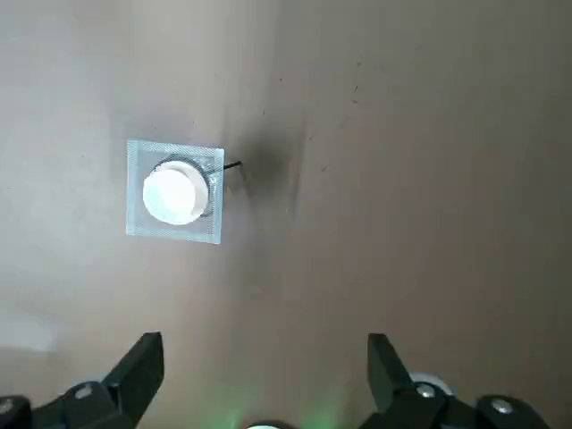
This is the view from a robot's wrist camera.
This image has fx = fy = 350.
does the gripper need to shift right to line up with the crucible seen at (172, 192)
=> No
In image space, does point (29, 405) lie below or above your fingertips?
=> Below
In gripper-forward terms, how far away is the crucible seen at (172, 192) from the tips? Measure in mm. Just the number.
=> 283
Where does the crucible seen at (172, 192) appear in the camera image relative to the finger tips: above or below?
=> Above
